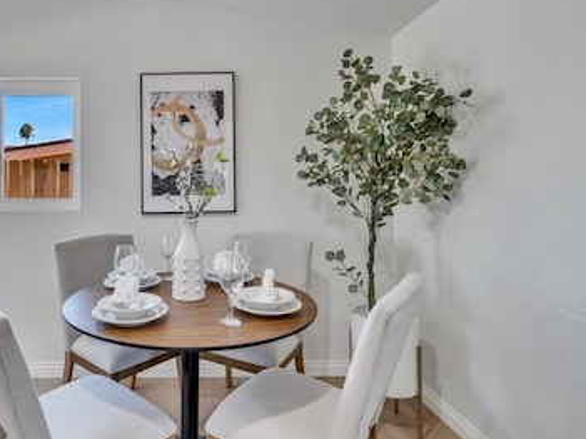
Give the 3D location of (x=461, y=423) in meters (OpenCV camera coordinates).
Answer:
(0.77, 0.98, 2.42)

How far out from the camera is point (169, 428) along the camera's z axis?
1.39 meters

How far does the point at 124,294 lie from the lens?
1495 mm

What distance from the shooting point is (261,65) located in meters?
2.67

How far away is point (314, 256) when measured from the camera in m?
2.86

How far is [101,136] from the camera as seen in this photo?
8.12ft

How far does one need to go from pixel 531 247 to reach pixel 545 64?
72cm

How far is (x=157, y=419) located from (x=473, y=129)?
6.12 feet

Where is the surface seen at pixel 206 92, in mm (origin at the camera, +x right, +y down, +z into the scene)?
(-579, -836, 2583)

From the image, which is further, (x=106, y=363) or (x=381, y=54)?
(x=381, y=54)

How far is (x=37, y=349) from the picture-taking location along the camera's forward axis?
2518mm

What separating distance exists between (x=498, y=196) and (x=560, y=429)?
2.94ft

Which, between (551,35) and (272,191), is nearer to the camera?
(551,35)

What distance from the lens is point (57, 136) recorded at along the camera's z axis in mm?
2464

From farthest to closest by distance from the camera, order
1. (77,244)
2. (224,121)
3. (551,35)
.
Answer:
(224,121), (77,244), (551,35)

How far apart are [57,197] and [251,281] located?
148 centimetres

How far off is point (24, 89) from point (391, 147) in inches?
91.1

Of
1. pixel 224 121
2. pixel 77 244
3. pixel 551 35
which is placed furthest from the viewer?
pixel 224 121

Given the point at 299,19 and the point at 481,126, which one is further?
the point at 299,19

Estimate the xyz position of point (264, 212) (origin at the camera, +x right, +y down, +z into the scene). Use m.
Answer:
(-0.22, -0.05, 2.77)

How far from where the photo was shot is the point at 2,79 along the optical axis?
2289mm

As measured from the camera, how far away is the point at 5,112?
7.76ft

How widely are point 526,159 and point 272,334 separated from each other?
1265 mm
